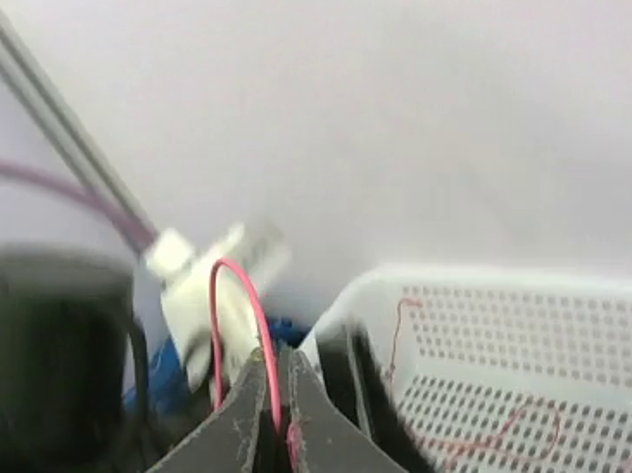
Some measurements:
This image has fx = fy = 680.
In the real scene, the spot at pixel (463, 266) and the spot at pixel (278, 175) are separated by 18 cm, point to point.
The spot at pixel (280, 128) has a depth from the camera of 58 cm.
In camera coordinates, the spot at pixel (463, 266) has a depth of 59 cm.
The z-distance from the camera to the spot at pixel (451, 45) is 45 cm.
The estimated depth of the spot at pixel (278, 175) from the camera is 62 cm.
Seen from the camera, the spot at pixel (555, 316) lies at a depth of 55 cm.
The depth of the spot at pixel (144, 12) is 56 cm.
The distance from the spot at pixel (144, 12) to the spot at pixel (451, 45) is 26 cm.
